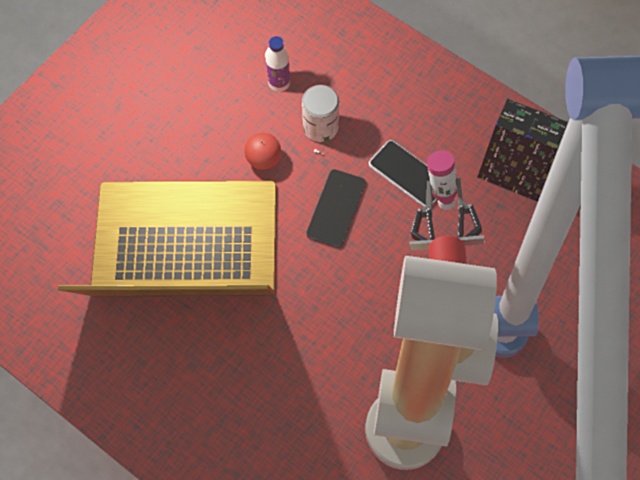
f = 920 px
(1) For this image, is the point at (179, 197) less than 0.94 meters away from the camera?
Solution: nope
(2) Between the laptop seen at (183, 239) and the phone seen at (403, 171), what's the distance in metres?
Solution: 0.47 meters
(3) What's the distance from my viewpoint to the box seen at (522, 149) in metres?
Solution: 1.72 meters
